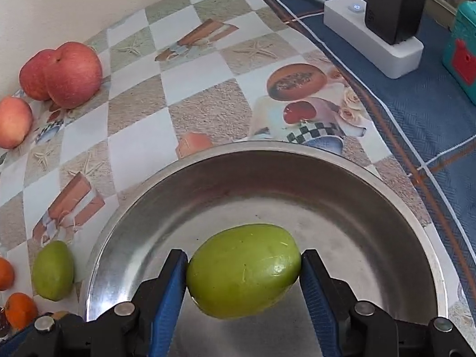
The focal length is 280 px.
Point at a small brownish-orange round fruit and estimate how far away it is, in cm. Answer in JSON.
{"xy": [20, 309], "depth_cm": 16.7}
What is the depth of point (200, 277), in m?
0.10
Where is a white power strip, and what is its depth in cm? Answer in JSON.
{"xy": [344, 18], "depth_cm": 22.8}
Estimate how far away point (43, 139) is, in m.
0.27
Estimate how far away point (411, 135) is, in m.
0.18
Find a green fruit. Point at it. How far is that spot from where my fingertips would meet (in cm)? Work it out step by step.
Where the fingertips would meet: pixel (243, 261), depth: about 12.9 cm
Green fruit: pixel (243, 269), depth: about 9.7 cm
Ahead = object depth - fingertip depth = 9.7 - 12.9 = -3.2 cm
Right of the fingertips: about 0.0 cm
Down from the fingertips: about -0.6 cm
Total distance = sqrt(ahead^2 + right^2 + down^2) = sqrt((-3.2)^2 + 0.0^2 + (-0.6)^2) = 3.3 cm
